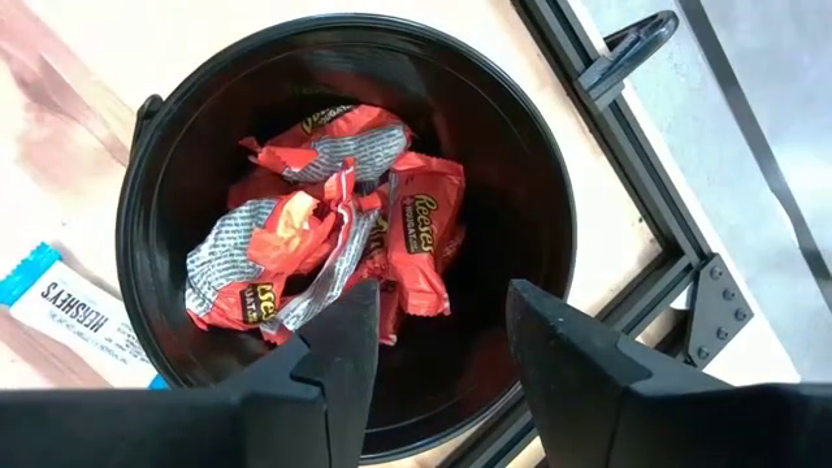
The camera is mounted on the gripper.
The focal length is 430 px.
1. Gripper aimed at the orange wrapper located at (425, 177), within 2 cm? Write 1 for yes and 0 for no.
1
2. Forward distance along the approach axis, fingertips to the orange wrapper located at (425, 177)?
About 4 in.
